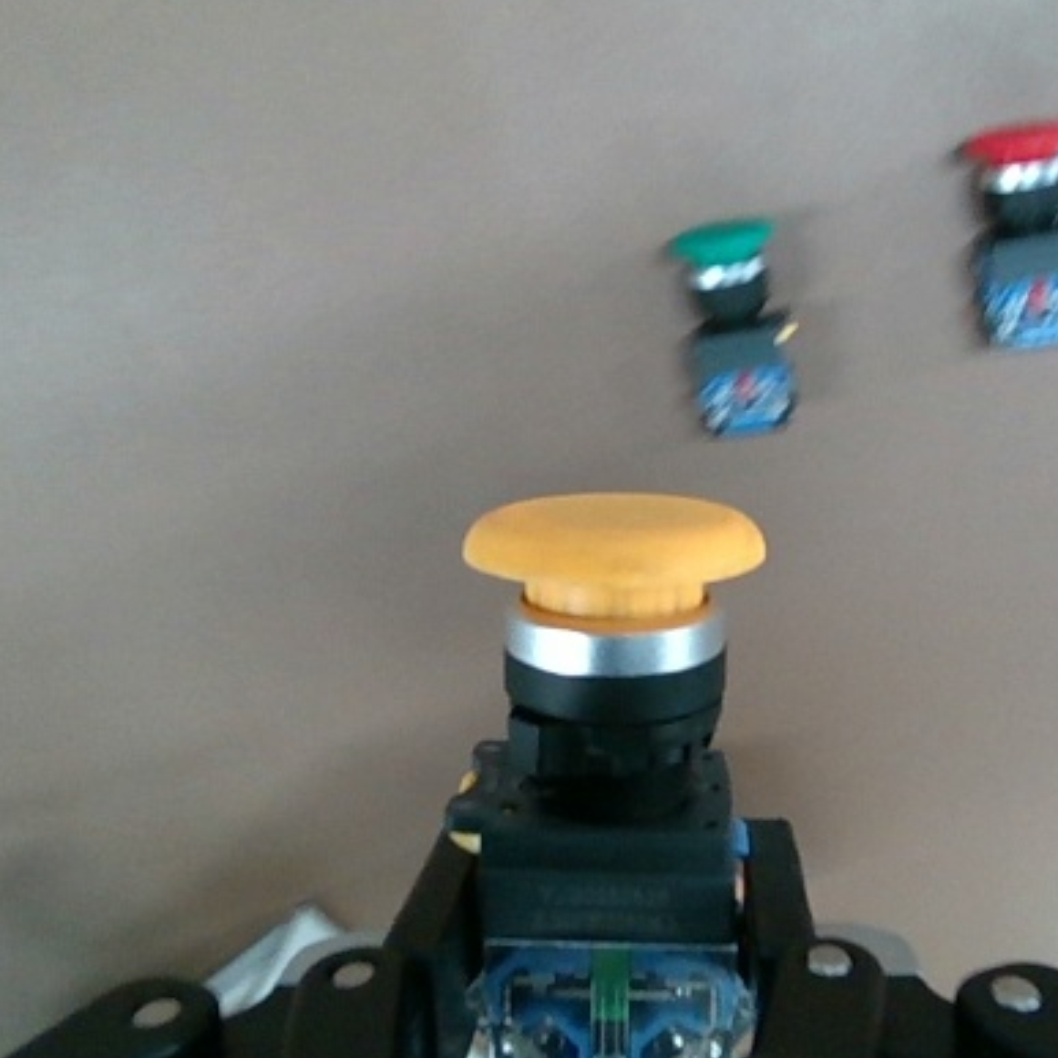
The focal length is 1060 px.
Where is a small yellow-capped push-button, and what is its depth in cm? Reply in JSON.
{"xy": [608, 553], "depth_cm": 13.4}
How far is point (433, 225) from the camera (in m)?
0.418
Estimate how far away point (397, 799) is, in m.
0.513
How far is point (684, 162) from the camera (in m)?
0.404
